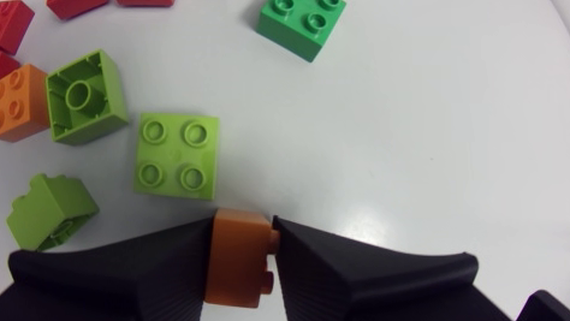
Operator: Identify whichever of the overturned light green brick at (87, 95) and the surface at (42, 195) lies farther from the camera.
Robot: The overturned light green brick at (87, 95).
Operator: What's the z-distance of the orange brick at (238, 256) from the camera?
Robot: 8.7 centimeters.
Operator: For the surface at (316, 247) and the surface at (292, 172), whose distance to the camera is larger?
Robot: The surface at (292, 172).
